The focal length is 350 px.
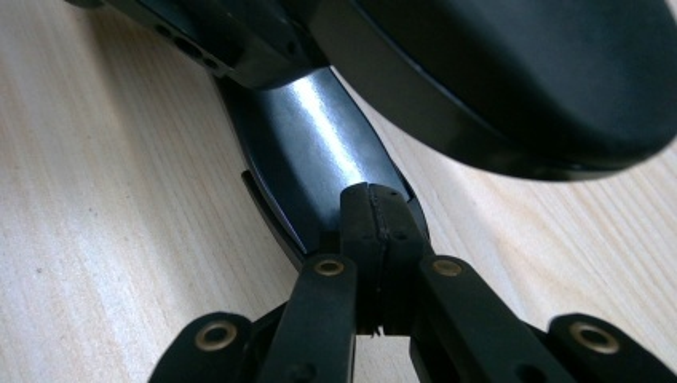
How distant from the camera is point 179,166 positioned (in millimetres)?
123

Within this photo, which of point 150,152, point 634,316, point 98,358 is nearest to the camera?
point 98,358

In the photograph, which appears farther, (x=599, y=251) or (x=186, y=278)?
(x=599, y=251)

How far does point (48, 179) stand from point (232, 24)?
0.091 meters

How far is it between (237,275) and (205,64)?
67 millimetres

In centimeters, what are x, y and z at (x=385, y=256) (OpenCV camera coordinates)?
(0.9, 1.2, 6.2)

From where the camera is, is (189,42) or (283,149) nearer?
(189,42)

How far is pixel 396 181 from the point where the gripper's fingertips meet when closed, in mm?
18

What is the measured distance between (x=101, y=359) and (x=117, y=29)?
0.390 feet

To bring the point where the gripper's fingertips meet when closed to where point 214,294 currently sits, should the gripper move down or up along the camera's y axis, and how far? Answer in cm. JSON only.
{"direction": "down", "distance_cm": 2.7}

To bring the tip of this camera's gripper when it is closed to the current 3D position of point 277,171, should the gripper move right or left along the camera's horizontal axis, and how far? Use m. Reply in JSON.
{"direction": "left", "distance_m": 0.029}

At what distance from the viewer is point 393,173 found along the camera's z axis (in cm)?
12.3

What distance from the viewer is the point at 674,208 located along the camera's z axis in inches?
6.66

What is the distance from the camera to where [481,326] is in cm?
4.5

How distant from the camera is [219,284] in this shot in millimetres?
113

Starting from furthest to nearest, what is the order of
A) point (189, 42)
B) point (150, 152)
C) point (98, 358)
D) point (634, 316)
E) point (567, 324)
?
1. point (634, 316)
2. point (150, 152)
3. point (98, 358)
4. point (189, 42)
5. point (567, 324)

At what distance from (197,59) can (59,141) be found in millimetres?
73

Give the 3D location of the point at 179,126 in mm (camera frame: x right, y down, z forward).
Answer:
(-58, -24, 128)

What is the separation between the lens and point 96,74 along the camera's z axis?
127 millimetres

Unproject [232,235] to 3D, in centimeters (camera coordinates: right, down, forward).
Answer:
(-3.6, 1.5, 11.9)

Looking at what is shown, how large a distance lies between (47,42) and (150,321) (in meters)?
0.109

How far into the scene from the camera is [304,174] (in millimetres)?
116

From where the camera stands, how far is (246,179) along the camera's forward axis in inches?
4.73

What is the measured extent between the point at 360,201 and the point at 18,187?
110mm

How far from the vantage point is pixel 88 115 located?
122 millimetres

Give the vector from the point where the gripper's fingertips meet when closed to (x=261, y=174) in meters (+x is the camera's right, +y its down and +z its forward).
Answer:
(-0.034, -0.012, 0.001)

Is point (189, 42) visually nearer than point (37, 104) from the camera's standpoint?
Yes
